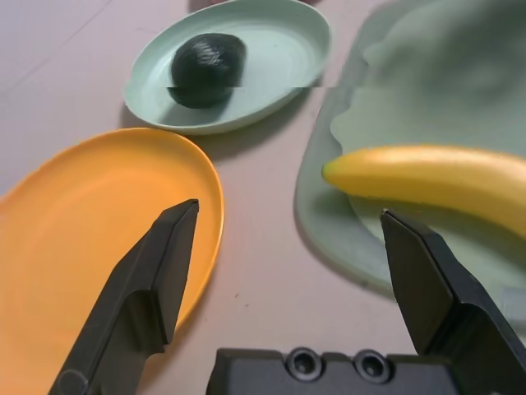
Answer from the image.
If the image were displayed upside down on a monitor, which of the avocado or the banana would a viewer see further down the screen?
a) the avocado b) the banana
a
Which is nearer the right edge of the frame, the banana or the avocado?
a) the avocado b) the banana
b
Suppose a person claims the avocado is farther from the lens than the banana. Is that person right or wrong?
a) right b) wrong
a
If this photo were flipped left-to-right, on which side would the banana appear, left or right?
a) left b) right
a
